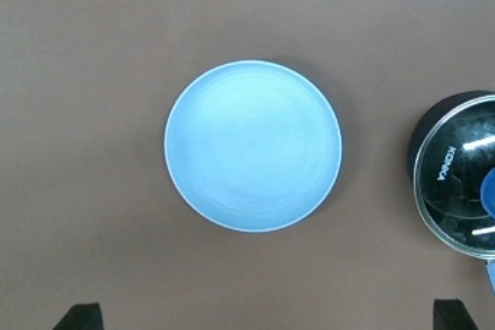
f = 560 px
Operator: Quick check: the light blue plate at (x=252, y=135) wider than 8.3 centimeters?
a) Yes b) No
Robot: a
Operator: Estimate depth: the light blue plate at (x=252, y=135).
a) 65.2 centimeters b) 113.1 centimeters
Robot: a
